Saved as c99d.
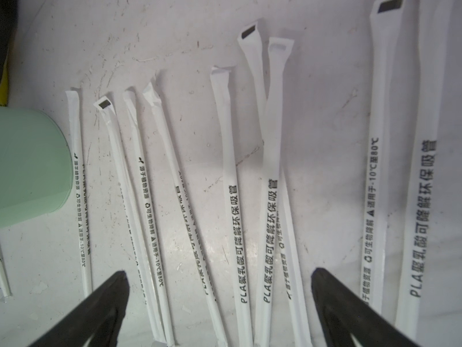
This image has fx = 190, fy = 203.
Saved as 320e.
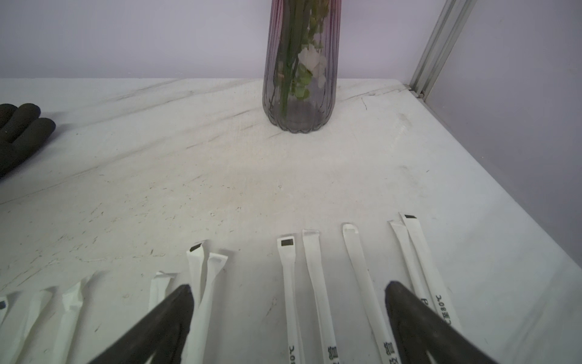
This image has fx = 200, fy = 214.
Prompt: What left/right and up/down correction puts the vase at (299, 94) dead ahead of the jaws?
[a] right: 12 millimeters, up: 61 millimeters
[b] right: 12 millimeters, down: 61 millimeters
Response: [a]

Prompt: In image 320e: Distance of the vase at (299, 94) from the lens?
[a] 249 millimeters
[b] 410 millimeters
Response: [a]

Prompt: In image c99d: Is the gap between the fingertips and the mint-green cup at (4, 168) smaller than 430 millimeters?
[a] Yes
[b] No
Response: [a]

